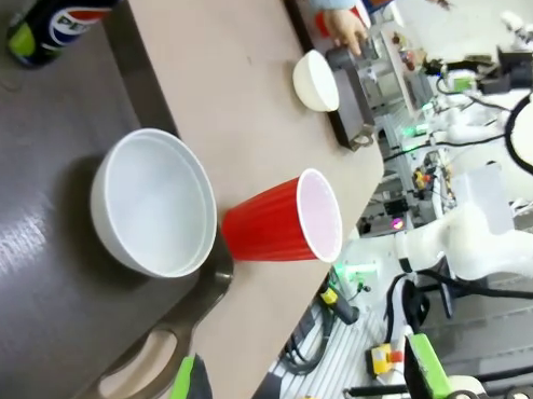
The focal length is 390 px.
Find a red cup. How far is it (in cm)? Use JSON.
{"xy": [291, 221], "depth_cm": 35.8}
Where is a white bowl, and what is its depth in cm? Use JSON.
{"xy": [152, 193], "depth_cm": 30.9}
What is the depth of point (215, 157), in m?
0.431
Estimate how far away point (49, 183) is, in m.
0.241
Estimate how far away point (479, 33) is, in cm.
398.5
